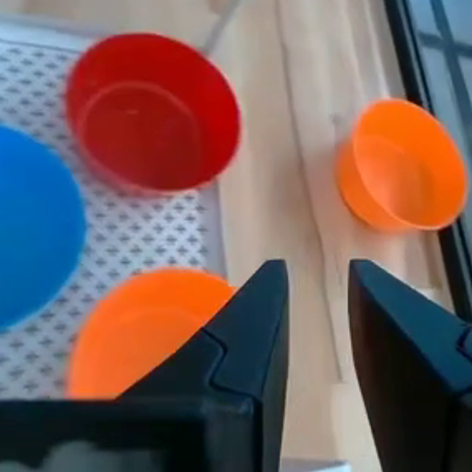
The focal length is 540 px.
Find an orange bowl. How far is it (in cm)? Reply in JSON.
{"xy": [141, 337], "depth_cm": 33.9}
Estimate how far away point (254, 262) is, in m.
0.404
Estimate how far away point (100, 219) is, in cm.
36.1
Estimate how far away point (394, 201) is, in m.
0.487
